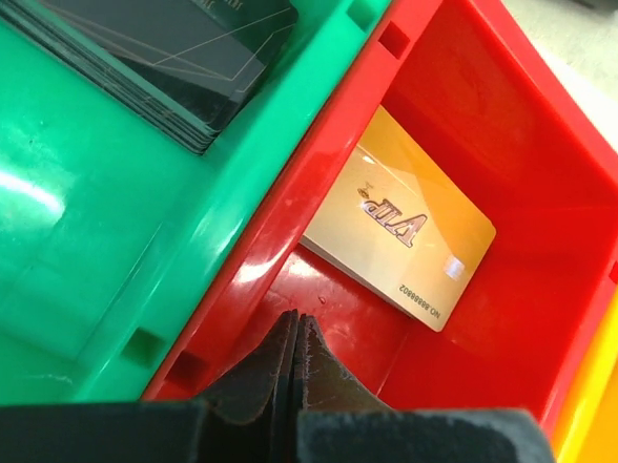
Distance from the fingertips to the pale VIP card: 5.5 centimetres.
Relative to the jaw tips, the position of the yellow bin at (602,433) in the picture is lower.
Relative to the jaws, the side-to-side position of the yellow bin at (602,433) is 15.9 centimetres right.
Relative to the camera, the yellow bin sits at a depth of 21.6 centimetres.
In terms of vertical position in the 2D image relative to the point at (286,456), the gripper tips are further up.
